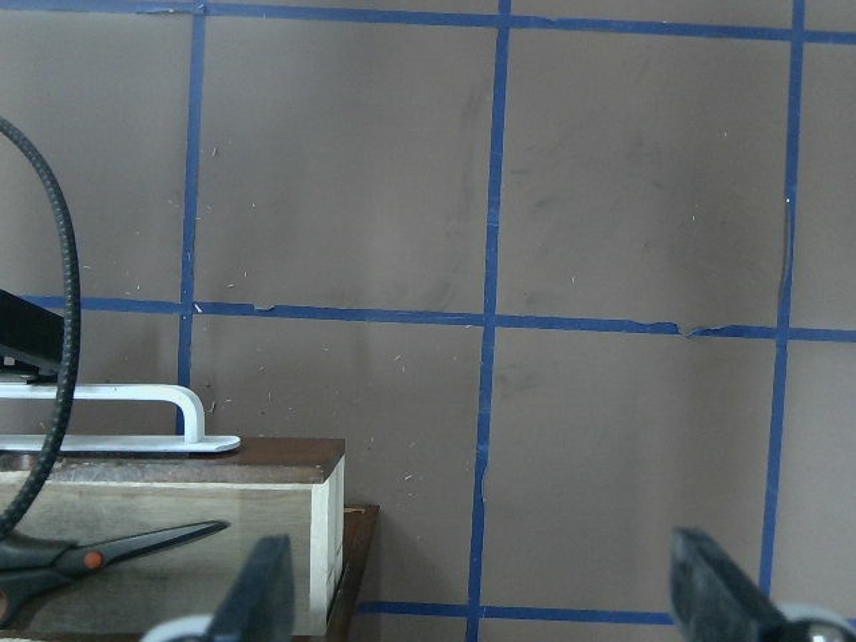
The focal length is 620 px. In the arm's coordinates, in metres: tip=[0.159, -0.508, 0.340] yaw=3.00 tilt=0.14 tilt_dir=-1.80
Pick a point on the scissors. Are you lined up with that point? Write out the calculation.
Scissors: pixel (36, 567)
Where the gripper would land: (445, 408)
Error right in the image ≈ -0.212 m
Error up in the image ≈ -0.057 m
Image right, in the arm's axes = (cos(yaw), sin(yaw)) = (cos(3.00), sin(3.00)) = (-0.990, 0.141)
Image up, in the arm's axes = (-sin(yaw), cos(yaw)) = (-0.141, -0.990)
Move = error right * image right + error up * image up = -0.212 * (-0.990, 0.141) + (-0.057) * (-0.141, -0.990) = (0.218, 0.027) m
Target = tip + move = (0.159, -0.508) + (0.218, 0.027) = (0.377, -0.481) m
Length of the move = sqrt(0.218^2 + 0.027^2) = 0.220 m
Lined up (within 0.02 m)? 0.220 >= 0.02, so no
